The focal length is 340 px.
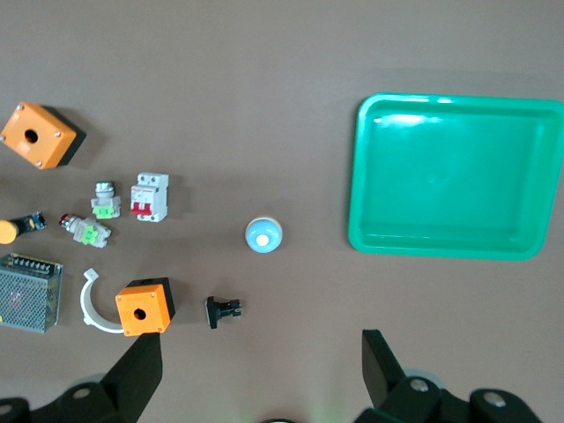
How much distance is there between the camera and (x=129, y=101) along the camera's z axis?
565 millimetres

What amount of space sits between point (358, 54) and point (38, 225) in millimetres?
617

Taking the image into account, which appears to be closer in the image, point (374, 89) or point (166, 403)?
point (374, 89)

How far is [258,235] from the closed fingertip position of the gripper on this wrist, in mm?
410

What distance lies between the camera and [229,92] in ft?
1.830

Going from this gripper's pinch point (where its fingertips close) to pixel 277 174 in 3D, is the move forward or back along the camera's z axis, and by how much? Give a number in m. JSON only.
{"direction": "forward", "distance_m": 0.423}

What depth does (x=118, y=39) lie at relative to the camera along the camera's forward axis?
0.543 metres

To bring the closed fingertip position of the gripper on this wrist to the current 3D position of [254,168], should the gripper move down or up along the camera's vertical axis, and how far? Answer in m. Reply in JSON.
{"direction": "up", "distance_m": 0.135}

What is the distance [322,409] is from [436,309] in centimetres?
30.8

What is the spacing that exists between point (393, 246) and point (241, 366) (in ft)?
1.241

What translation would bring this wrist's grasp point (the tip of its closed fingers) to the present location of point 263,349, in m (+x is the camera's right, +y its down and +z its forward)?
(-0.030, 0.207, 0.501)

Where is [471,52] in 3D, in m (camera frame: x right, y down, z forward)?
(0.296, -0.254, 0.534)

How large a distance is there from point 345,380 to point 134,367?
0.645 m

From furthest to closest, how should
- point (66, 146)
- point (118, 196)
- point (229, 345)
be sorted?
point (229, 345) → point (118, 196) → point (66, 146)

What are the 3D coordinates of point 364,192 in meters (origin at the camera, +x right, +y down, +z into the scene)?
(0.139, -0.035, 0.590)

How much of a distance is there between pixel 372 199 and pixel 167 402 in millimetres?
581

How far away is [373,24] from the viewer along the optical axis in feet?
1.735

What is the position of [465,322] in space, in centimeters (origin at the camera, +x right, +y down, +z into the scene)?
(34.4, 20.7, 64.0)

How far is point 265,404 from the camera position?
694 millimetres

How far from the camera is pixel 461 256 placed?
1.909 ft

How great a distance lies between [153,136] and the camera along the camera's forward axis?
0.577 meters

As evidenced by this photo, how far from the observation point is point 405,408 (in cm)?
9.4

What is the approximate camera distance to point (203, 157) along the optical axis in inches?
22.97

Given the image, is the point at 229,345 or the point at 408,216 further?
the point at 229,345

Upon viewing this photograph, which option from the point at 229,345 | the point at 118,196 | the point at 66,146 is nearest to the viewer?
the point at 66,146

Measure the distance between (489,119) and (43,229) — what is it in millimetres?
803

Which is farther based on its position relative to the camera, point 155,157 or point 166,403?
point 166,403
